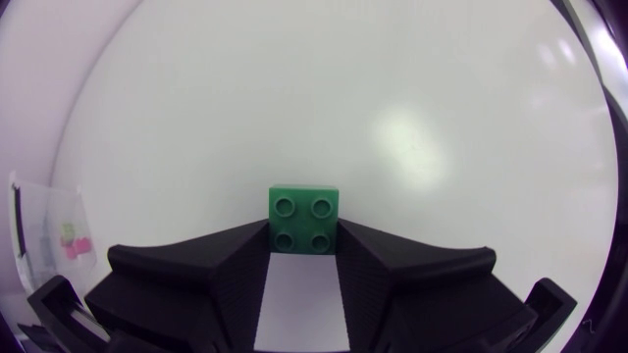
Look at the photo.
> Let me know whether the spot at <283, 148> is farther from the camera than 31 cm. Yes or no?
no
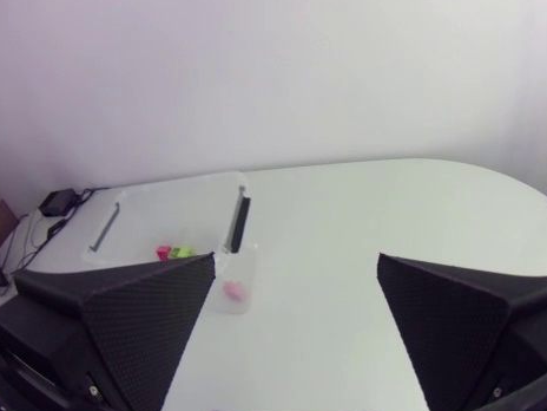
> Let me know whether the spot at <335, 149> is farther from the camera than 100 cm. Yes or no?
no
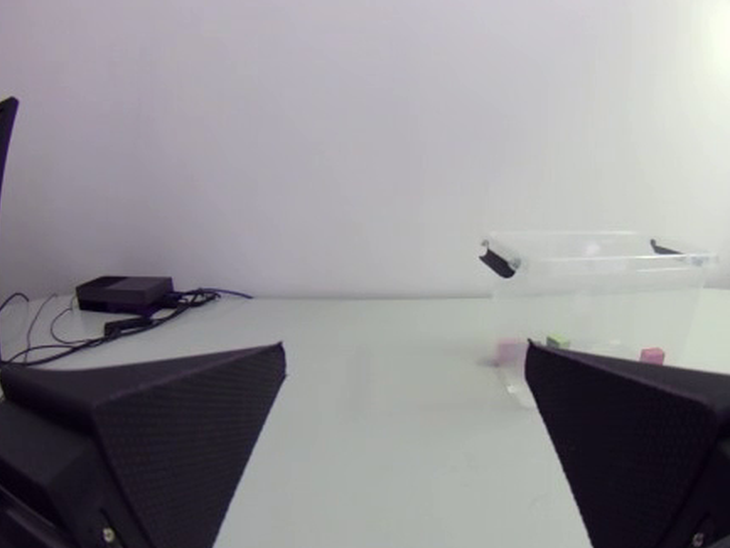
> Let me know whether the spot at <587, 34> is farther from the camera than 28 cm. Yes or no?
yes
